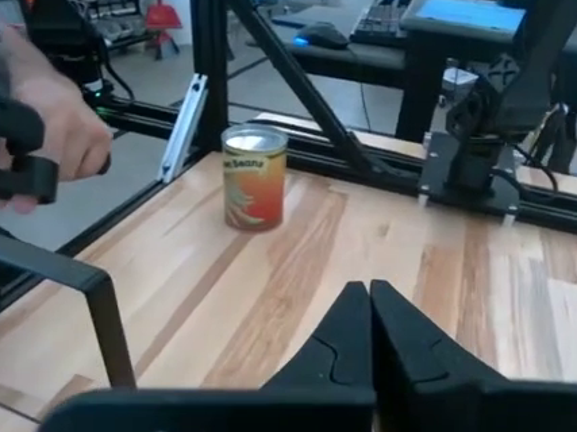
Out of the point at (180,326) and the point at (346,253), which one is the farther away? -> point at (346,253)
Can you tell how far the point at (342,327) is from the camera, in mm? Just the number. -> 77
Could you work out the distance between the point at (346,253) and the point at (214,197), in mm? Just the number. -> 184
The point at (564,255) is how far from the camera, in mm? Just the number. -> 478
